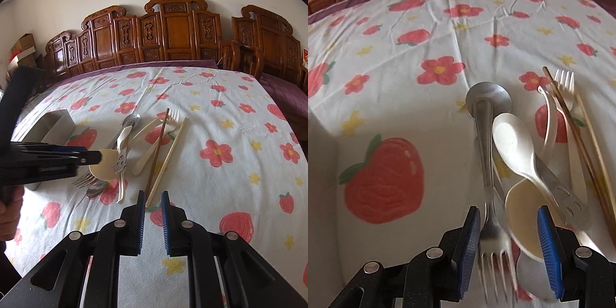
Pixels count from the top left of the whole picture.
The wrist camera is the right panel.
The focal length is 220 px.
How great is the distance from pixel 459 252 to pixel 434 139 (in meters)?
0.124

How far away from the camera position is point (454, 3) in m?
0.345

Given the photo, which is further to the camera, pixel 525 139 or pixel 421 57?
pixel 421 57

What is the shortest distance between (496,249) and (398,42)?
0.960ft

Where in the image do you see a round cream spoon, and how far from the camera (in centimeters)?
(526, 218), 12.5 centimeters

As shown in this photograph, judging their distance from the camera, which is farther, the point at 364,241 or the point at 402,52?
the point at 402,52

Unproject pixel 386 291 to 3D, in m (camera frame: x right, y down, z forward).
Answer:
(-0.033, 0.053, 0.069)

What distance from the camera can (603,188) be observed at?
15.6 centimetres

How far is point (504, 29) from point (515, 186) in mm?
259

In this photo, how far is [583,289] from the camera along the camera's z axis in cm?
5.5

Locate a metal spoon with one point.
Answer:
[488,97]

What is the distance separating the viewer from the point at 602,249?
13.2 centimetres

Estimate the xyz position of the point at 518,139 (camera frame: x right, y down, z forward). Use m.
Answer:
(0.042, -0.011, 0.157)

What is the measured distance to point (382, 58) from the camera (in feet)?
0.855

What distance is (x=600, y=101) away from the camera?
20.8cm

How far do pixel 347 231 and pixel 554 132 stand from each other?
7.75 inches

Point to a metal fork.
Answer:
[490,200]

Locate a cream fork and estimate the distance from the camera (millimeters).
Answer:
[566, 85], 210 millimeters

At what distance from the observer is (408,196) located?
0.166 meters

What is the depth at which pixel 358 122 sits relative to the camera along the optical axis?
20.7cm

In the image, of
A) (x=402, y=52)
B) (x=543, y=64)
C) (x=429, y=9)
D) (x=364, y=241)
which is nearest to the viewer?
(x=364, y=241)
